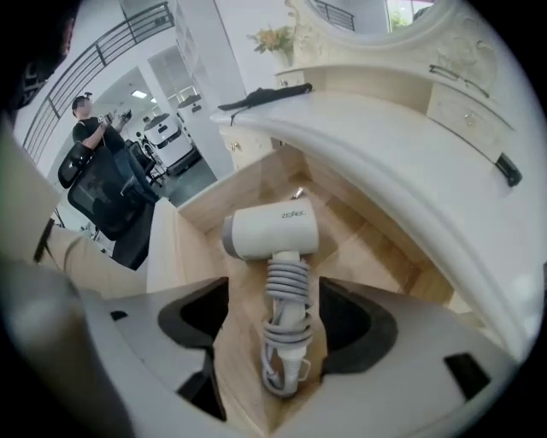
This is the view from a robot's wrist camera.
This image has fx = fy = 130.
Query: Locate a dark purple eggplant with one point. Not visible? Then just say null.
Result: null
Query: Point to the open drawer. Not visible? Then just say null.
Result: (376, 248)
